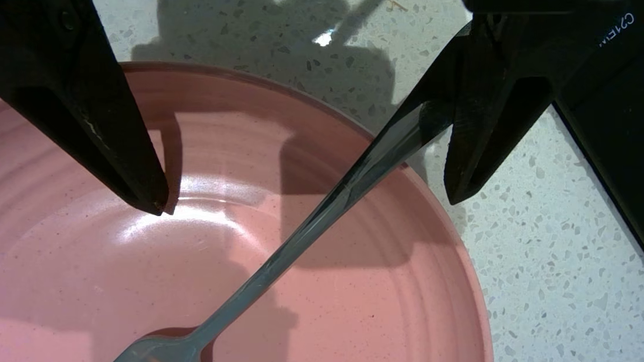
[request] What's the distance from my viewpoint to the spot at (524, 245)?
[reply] approx. 6 inches
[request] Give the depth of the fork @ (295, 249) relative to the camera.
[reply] approx. 5 inches
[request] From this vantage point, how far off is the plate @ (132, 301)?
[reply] approx. 5 inches
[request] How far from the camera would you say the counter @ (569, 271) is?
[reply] approx. 6 inches
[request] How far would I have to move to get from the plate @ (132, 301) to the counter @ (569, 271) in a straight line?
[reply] approx. 7 inches
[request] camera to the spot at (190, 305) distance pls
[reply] approx. 5 inches
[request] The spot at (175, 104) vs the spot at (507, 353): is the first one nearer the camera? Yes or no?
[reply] yes
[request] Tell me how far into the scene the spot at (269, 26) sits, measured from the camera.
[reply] approx. 5 inches
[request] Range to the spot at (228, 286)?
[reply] approx. 5 inches
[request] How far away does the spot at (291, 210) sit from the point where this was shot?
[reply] approx. 5 inches
